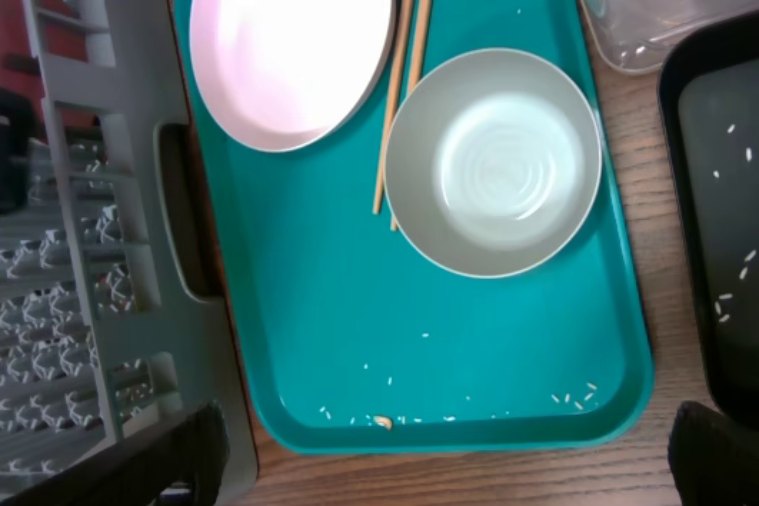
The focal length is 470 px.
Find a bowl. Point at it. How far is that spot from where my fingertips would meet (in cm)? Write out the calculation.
Where the fingertips would meet: pixel (445, 425), depth ≈ 9.5 cm
Bowl: pixel (493, 145), depth ≈ 28.4 cm
Forward = object depth - fingertip depth = 28.4 - 9.5 = 18.9 cm
Right of the fingertips ≈ 2.9 cm
Down from the fingertips ≈ -10.2 cm
Total distance = √(forward² + right² + down²) = √(18.9² + 2.9² + (-10.2)²) = 21.7 cm
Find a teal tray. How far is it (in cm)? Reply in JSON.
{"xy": [398, 340], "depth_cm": 32.7}
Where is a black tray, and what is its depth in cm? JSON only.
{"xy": [751, 69], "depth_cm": 23.0}
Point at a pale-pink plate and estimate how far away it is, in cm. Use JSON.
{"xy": [289, 55], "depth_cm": 34.7}
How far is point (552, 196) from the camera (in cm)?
27.3
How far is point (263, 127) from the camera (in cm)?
35.3
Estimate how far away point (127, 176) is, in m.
0.350
